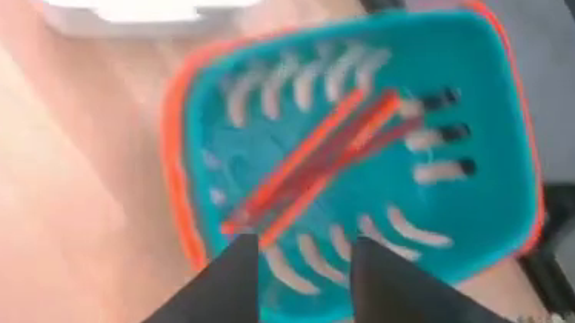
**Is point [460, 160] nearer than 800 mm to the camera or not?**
yes

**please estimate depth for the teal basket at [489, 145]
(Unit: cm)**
about 36.3 cm

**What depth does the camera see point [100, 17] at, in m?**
about 0.279 m

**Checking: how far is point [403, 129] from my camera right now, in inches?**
about 15.9 in

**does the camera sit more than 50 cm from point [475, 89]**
no

